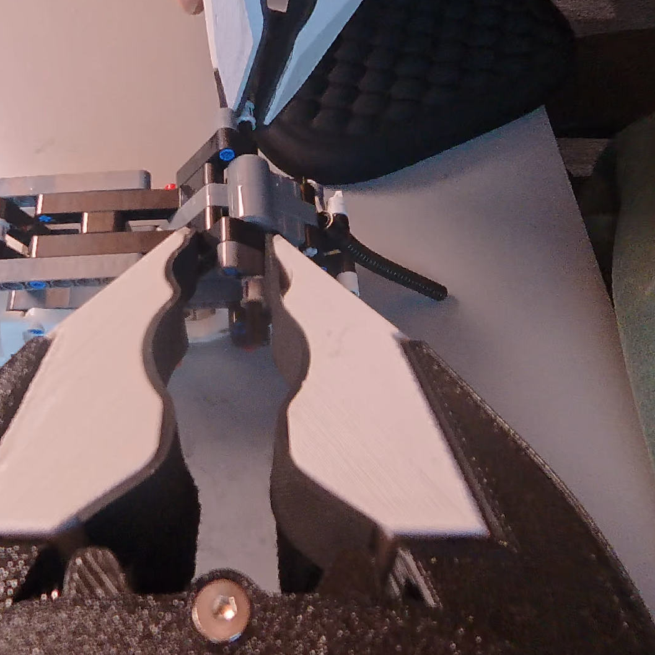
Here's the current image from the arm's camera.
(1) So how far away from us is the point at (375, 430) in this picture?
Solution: I'd estimate 8 centimeters.
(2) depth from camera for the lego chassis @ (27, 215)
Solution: Roughly 16 centimeters.
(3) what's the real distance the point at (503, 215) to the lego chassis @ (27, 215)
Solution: roughly 21 centimeters
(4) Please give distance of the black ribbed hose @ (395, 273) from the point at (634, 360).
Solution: It's about 10 centimeters.
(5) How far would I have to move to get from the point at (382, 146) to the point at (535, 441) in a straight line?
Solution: roughly 15 centimeters
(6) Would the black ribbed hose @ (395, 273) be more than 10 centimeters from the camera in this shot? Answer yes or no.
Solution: Yes
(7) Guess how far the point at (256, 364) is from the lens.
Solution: Its depth is about 22 centimeters.
